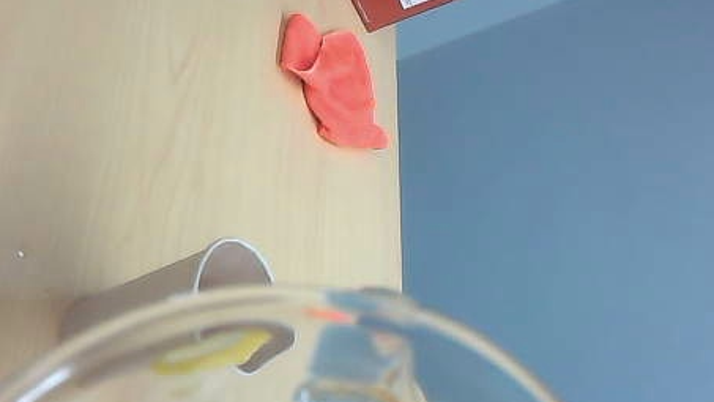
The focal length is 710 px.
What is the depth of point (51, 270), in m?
0.371
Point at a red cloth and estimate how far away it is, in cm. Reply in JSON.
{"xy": [330, 62], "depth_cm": 70.3}
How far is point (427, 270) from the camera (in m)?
2.050
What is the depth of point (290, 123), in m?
0.649
